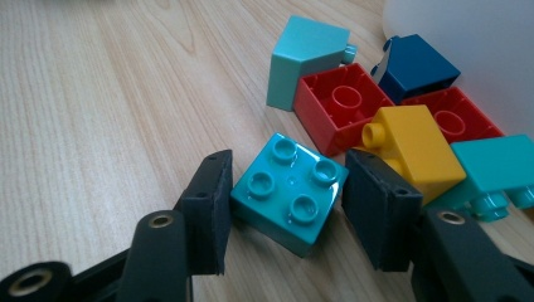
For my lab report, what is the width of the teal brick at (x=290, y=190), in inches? about 1.1in
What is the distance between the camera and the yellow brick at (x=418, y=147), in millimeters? about 94mm
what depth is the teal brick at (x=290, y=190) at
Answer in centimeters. about 8.2cm
